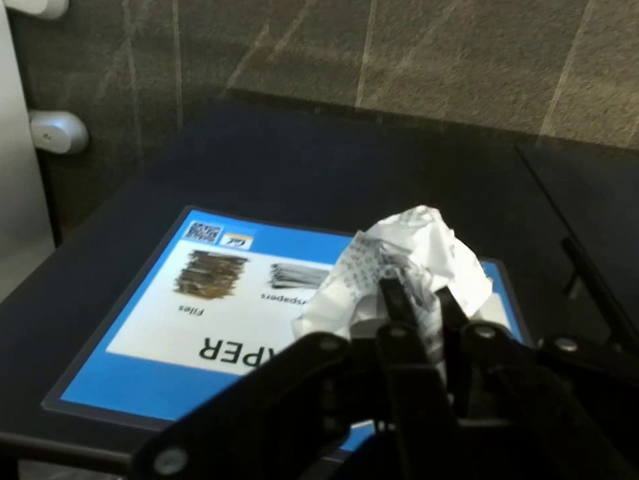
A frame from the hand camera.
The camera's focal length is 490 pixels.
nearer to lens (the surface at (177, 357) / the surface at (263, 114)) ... The surface at (177, 357)
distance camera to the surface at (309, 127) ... 27 inches
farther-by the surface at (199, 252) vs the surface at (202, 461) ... 12 inches
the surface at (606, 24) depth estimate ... 29 inches
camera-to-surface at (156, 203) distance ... 18 inches
